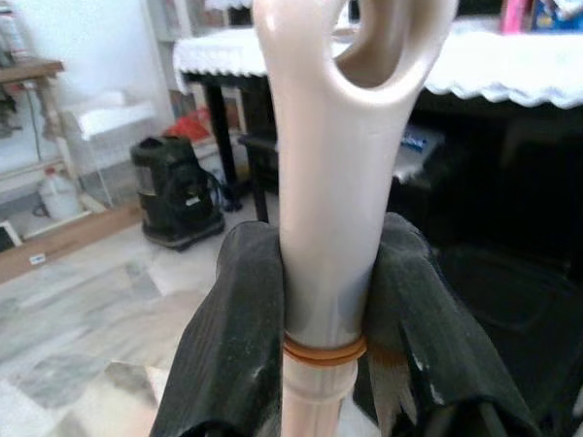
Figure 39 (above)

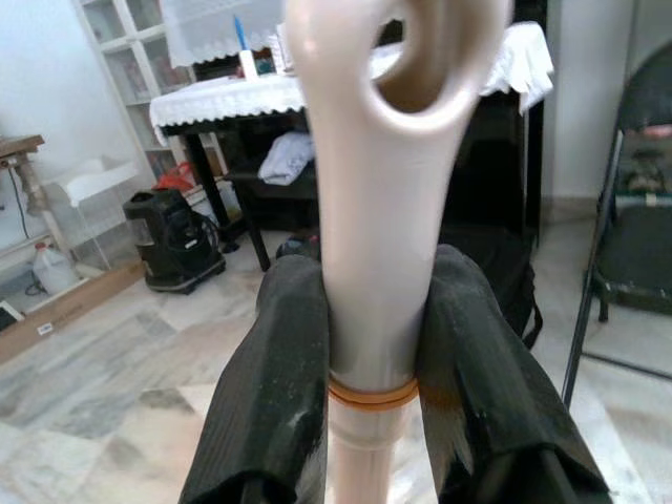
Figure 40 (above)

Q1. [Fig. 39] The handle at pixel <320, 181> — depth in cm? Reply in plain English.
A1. Along the camera's viewing axis, the handle at pixel <320, 181> is 6.7 centimetres out.

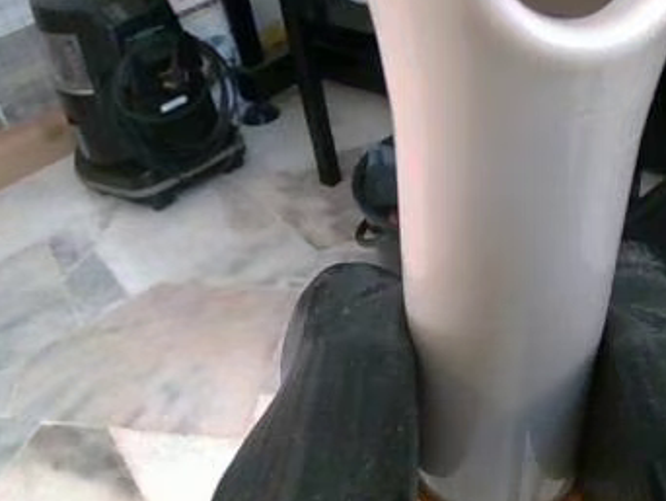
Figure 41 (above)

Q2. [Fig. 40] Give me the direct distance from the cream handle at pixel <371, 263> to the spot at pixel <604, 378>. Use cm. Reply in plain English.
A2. A string stretched from the cream handle at pixel <371, 263> to the spot at pixel <604, 378> would measure 119.6 centimetres.

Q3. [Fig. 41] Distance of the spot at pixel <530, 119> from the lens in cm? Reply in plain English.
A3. The picture puts the spot at pixel <530, 119> at a depth of 6.1 centimetres.

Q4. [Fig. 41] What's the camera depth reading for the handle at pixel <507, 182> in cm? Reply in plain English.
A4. The depth of the handle at pixel <507, 182> is 6.4 centimetres.

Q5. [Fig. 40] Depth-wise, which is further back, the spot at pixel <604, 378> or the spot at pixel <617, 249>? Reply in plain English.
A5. Of the spot at pixel <604, 378> and the spot at pixel <617, 249>, the one with the larger depth is the spot at pixel <604, 378>.

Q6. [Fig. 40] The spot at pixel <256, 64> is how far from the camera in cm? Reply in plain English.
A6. The range from the camera to the spot at pixel <256, 64> is 155.3 centimetres.

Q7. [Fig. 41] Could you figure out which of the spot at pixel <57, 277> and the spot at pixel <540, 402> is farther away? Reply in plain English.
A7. Between the spot at pixel <57, 277> and the spot at pixel <540, 402>, the one lying at greater depth is the spot at pixel <57, 277>.

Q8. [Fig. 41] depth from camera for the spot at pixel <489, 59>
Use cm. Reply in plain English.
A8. Seen from the camera, the spot at pixel <489, 59> lies at a depth of 5.9 centimetres.

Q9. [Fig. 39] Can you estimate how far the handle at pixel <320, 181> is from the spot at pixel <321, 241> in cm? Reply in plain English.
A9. The actual distance between the spot at pixel <321, 241> and the handle at pixel <320, 181> is close to 1.2 centimetres.

